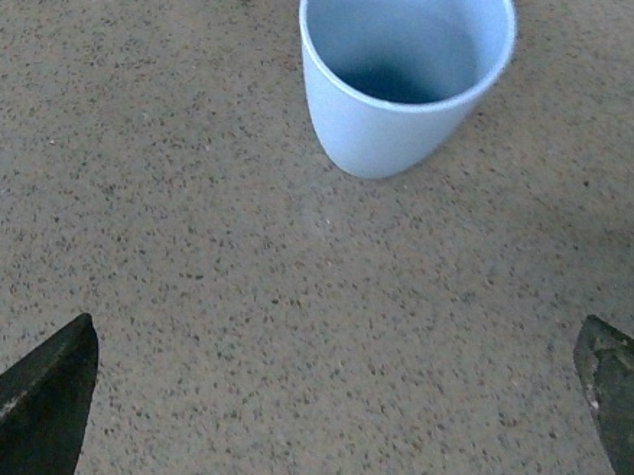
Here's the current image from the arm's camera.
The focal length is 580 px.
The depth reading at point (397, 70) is 29 cm.
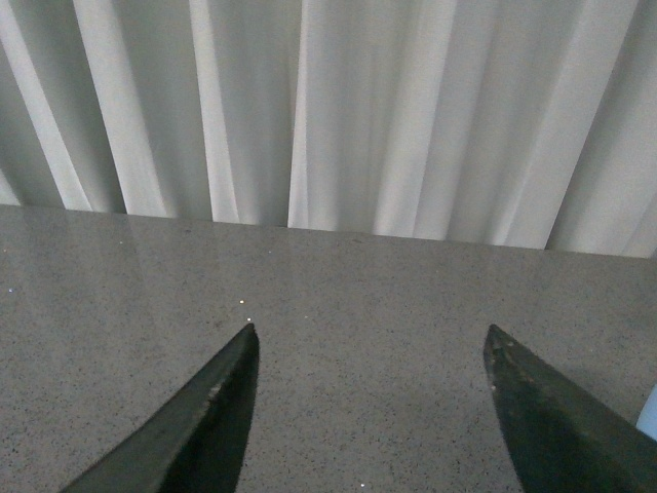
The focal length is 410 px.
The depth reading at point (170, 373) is 42 cm.
